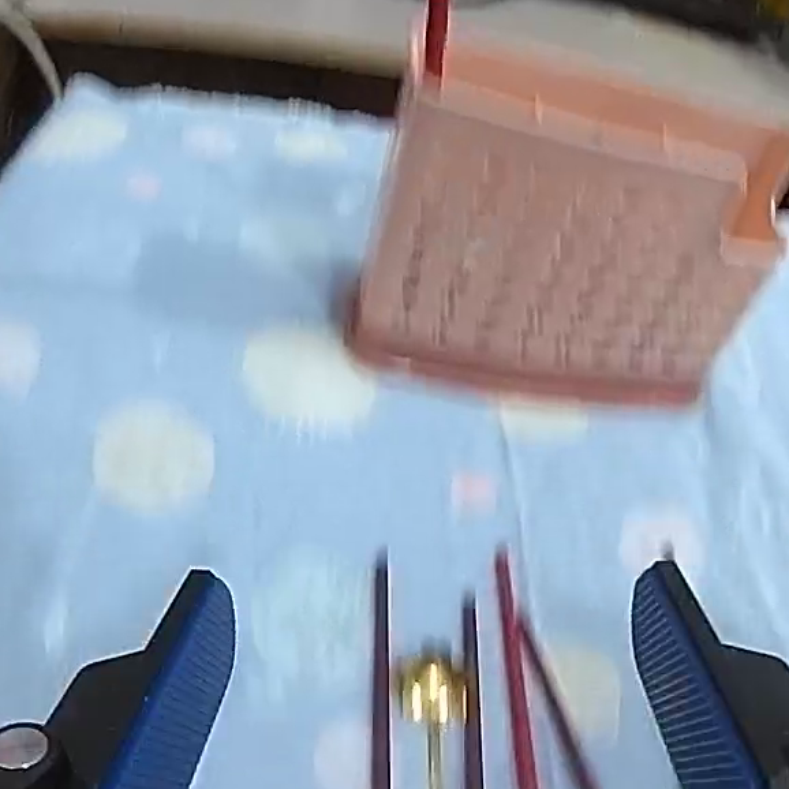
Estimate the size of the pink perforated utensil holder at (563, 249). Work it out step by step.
Actual span ≈ 15.0 cm
Edges: (539, 395), (614, 79)
Span in pixels = √((614 − 539)² + (395 − 79)²) = 325 px
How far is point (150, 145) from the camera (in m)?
0.477
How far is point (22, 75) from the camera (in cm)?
69.6
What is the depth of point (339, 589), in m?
0.304
